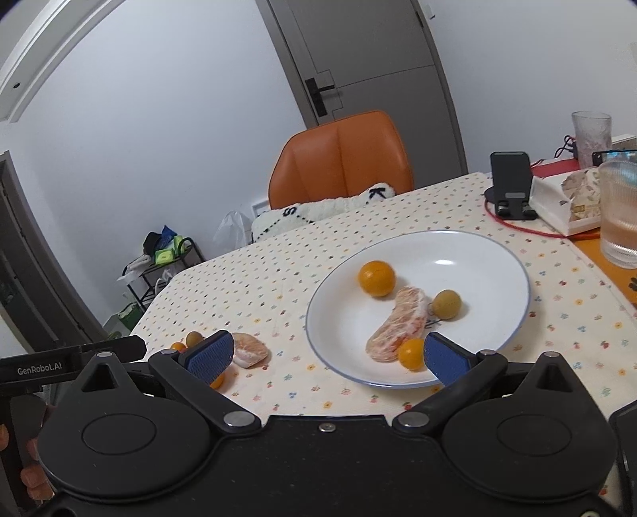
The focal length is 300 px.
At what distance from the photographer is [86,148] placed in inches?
60.26

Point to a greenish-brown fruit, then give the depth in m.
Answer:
(446, 304), 0.245 m

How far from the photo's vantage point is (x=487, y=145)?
1.276 metres

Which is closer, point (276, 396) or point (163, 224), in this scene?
point (276, 396)

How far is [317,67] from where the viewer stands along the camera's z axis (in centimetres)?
139.9

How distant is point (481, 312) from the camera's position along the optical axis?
9.45 inches

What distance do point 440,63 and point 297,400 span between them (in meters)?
1.827

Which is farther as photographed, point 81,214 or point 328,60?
point 81,214

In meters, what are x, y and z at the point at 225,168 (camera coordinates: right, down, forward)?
(-0.634, -0.585, 1.696)

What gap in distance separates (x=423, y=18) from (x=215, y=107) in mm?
1344

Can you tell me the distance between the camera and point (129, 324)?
1.831 m

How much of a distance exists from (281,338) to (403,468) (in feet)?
0.952

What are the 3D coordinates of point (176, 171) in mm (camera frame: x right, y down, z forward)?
(-977, -595, 1684)

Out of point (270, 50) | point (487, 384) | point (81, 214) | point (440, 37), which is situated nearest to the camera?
point (487, 384)

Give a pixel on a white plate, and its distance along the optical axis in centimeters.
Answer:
(486, 270), 26.5 centimeters

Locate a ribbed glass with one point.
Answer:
(619, 212)

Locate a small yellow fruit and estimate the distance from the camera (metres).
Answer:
(412,352), 0.215 metres

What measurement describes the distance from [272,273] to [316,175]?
0.519 metres

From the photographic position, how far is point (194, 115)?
1.518 m

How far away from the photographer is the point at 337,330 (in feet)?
0.918

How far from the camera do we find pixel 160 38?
1.230 meters
